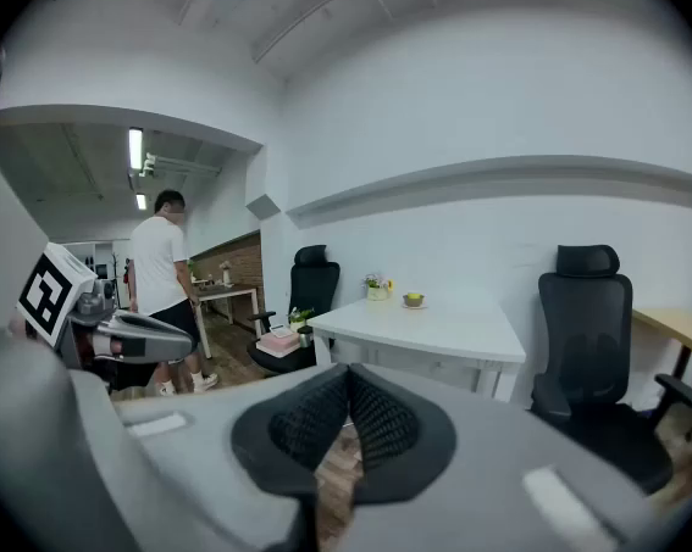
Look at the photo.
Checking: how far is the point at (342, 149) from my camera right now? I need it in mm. From the lens, the point at (342, 149) is about 1135 millimetres away.
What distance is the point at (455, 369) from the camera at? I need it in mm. The point at (455, 369) sits 972 millimetres from the camera.
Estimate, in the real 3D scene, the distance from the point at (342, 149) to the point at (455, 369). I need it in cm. The point at (342, 149) and the point at (455, 369) sit about 164.6 centimetres from each other.
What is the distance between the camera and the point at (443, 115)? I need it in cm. The point at (443, 115) is at a depth of 73.6 centimetres.
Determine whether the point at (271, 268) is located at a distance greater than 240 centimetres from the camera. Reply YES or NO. NO
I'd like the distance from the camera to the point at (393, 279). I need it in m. The camera sees the point at (393, 279) at a depth of 1.186 metres.
